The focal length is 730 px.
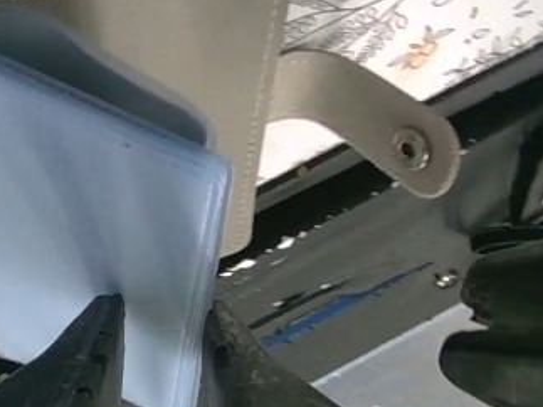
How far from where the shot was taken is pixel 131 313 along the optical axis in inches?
5.51

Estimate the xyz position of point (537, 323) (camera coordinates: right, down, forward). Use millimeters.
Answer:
(41, 19, 120)

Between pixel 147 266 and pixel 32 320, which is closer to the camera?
pixel 147 266

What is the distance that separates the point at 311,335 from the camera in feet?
0.981

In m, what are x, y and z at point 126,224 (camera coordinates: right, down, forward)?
(-0.026, 0.004, 0.126)

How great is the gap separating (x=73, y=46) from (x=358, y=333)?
0.230 m

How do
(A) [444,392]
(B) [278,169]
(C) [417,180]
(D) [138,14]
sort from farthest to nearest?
(A) [444,392], (B) [278,169], (C) [417,180], (D) [138,14]

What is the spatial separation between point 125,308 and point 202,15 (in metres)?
0.061

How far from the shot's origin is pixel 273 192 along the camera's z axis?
8.71 inches

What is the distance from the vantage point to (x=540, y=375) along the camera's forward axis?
0.325 ft

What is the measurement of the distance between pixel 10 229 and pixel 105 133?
0.039m

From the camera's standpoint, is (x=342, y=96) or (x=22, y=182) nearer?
(x=22, y=182)

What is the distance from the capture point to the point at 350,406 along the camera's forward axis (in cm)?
39.3

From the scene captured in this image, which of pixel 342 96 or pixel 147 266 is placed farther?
pixel 342 96

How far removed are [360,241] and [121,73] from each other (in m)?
0.158

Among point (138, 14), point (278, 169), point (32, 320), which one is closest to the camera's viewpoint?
point (138, 14)

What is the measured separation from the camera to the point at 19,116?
0.118m

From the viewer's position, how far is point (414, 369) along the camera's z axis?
39.5 cm

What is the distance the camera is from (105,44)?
137 millimetres

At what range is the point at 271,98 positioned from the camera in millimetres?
183

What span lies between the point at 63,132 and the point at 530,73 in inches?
6.75

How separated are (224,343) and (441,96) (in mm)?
140

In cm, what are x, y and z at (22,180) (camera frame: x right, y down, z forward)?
(-4.6, -0.4, 12.8)
